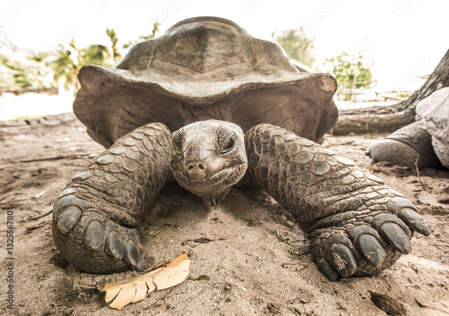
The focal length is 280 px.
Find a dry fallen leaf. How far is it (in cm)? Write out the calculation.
Location: (147, 283)
Edges: (105, 300), (189, 265)
Span in the image = √((189 − 105)² + (300 − 265)²) = 91 px
Actual span ≈ 13.0 cm
Distance from the camera = focal length × actual span / span in the image = 280 × 13.0 / 91 = 40.0 cm
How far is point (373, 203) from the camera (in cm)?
43.2
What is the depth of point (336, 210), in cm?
45.0
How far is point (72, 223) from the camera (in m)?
0.410
